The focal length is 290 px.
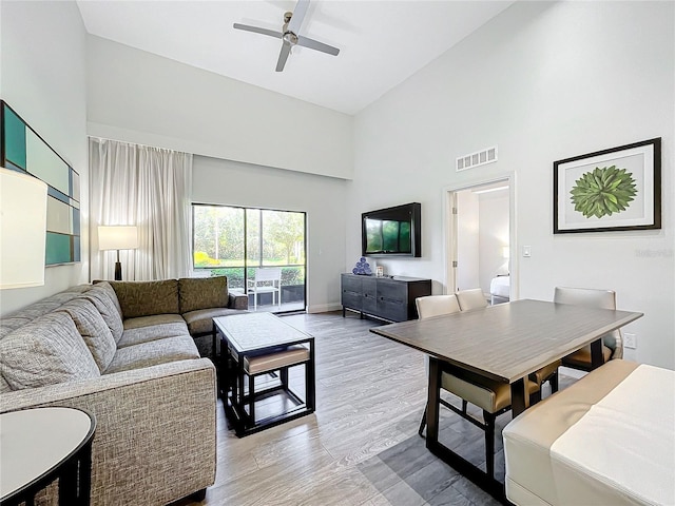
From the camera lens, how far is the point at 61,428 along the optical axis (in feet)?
2.86

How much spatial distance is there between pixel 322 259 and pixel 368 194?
1.62m

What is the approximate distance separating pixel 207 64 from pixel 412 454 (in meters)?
5.50

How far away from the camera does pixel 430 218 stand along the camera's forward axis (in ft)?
14.6

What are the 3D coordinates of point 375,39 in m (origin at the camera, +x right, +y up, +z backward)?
(0.52, 2.88, -3.90)

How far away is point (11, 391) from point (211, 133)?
4.41m

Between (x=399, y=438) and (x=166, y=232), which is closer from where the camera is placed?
(x=399, y=438)

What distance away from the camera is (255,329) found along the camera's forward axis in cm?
240

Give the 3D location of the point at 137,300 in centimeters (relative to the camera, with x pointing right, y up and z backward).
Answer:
(-229, -55, -331)

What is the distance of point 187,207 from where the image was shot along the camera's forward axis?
448 cm

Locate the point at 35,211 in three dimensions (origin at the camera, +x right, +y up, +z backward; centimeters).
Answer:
(-86, 12, -82)

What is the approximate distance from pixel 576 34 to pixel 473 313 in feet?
10.1

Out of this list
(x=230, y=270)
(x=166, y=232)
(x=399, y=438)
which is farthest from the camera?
(x=230, y=270)

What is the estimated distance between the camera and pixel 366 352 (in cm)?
348

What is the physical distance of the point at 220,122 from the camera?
4.73m

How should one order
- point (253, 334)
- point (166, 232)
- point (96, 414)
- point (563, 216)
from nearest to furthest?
1. point (96, 414)
2. point (253, 334)
3. point (563, 216)
4. point (166, 232)

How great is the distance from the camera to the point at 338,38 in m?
3.88

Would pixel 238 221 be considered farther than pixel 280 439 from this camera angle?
Yes

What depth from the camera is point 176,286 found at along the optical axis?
11.8 ft

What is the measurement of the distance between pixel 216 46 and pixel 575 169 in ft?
15.4

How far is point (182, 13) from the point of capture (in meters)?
3.44

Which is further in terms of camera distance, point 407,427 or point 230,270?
point 230,270

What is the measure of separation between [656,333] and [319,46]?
4.48m
